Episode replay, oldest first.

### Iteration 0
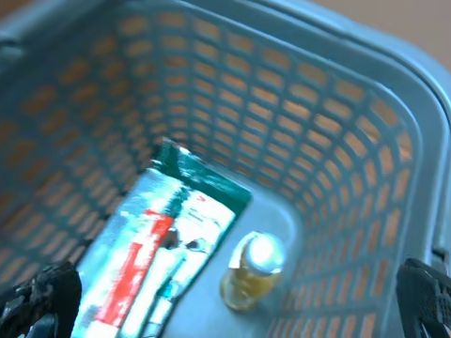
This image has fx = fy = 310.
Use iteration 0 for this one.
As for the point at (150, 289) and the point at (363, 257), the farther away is the point at (150, 289).

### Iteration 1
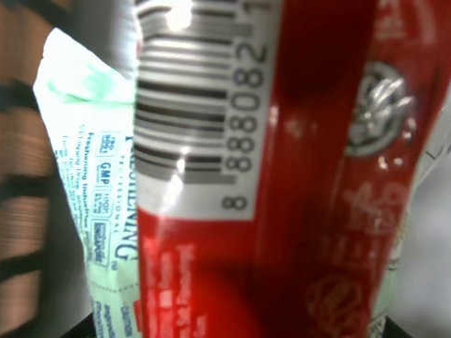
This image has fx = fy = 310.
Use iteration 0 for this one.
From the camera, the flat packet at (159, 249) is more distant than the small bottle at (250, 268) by 10.9 centimeters.

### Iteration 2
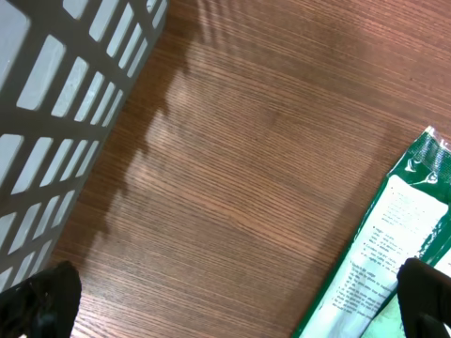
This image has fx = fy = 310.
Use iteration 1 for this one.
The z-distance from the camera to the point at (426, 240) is 13.9 centimeters.
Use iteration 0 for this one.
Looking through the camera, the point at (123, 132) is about 33.3 centimeters away.
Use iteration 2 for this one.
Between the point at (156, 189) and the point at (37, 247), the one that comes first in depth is the point at (37, 247).
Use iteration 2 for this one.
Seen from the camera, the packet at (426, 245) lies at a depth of 23.7 centimeters.
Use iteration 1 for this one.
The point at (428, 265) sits 14.0 centimeters from the camera.
